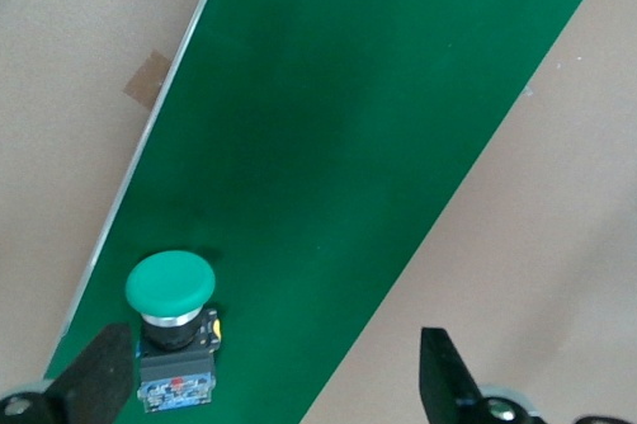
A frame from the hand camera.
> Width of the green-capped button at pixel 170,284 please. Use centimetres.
about 3.8 centimetres
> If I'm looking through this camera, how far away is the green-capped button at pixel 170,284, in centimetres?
about 21.5 centimetres
